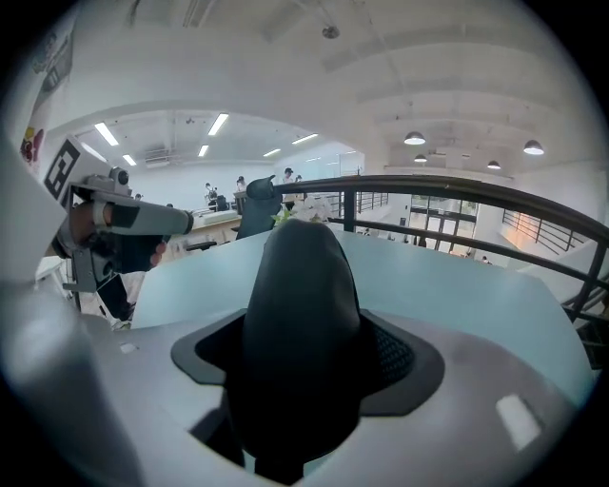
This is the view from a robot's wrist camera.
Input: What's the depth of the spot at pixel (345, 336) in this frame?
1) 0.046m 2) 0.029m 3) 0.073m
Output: 3
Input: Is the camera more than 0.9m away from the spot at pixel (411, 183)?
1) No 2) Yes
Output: 1
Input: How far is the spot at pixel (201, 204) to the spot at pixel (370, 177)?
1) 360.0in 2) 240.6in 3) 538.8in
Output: 2
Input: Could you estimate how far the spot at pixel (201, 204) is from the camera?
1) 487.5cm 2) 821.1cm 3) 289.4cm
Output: 1
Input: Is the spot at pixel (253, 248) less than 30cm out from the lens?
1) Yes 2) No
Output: 2
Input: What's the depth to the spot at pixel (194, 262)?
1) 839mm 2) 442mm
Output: 2
